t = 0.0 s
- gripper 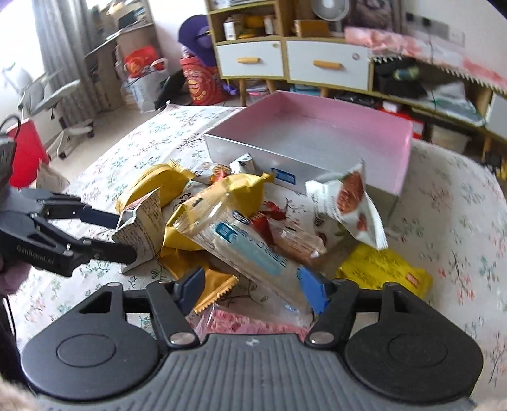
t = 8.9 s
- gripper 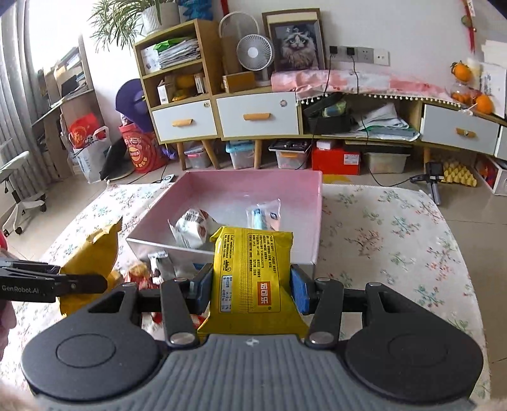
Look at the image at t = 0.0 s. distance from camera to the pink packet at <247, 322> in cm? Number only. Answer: 15.3
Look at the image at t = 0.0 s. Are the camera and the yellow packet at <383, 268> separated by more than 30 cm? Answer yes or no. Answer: no
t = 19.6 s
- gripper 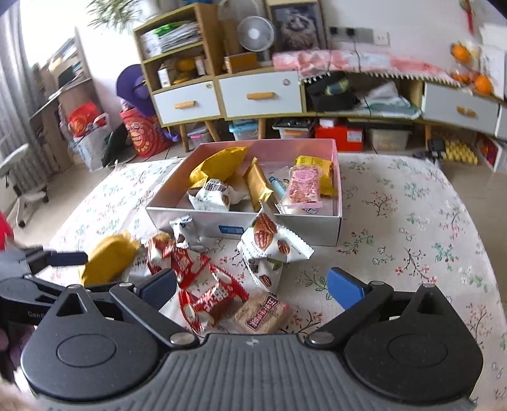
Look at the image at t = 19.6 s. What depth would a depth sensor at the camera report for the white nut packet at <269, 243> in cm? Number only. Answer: 20.7
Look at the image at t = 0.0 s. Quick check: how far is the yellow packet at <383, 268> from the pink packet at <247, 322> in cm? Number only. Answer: 11.4
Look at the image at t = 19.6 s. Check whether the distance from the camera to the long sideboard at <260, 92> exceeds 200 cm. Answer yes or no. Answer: no
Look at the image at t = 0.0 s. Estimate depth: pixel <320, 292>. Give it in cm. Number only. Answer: 9.4
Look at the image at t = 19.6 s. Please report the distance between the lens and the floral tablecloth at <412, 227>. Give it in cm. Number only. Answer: 25.1
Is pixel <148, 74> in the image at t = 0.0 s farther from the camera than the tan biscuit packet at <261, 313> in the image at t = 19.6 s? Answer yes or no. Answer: yes
